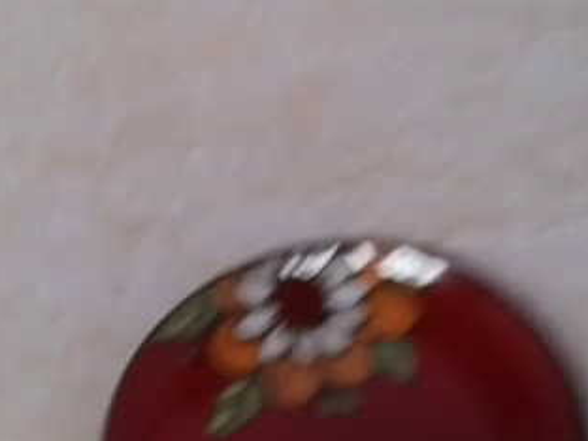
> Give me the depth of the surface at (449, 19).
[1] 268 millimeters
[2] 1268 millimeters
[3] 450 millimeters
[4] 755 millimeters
[3]
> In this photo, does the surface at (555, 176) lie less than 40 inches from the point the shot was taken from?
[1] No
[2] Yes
[2]
